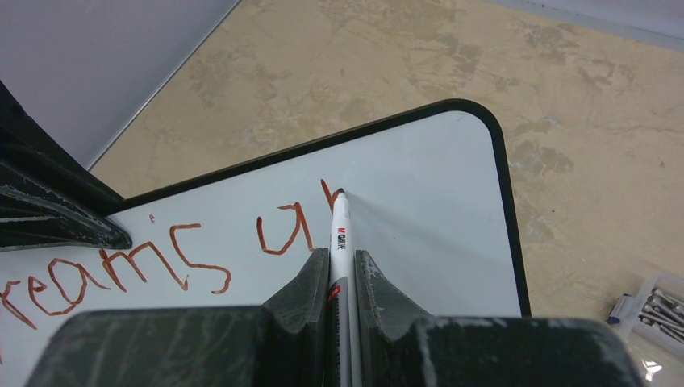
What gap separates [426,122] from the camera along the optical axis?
17.6cm

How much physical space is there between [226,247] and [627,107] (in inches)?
17.07

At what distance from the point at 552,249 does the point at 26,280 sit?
1.434ft

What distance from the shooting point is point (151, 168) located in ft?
1.772

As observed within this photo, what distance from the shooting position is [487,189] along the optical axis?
0.182 m

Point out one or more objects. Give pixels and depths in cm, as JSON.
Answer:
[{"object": "white marker", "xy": [339, 234], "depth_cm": 14.2}, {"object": "whiteboard", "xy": [419, 218], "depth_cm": 19.2}]

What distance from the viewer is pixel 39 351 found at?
0.844 ft

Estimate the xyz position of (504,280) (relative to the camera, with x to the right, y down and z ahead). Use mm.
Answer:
(88, 46, 197)

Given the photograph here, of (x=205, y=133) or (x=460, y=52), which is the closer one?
(x=460, y=52)

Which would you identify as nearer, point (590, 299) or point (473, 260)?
point (473, 260)

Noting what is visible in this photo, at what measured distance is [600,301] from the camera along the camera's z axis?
32.0cm

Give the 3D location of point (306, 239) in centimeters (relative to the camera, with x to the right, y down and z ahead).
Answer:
(-2.4, 2.4, 20.5)

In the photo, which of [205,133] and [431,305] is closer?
[431,305]

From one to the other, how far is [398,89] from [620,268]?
31.8cm

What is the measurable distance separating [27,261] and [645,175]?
0.530 meters

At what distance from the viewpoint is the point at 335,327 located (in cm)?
10.2

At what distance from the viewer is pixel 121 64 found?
57.8cm

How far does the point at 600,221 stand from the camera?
34.4 centimetres
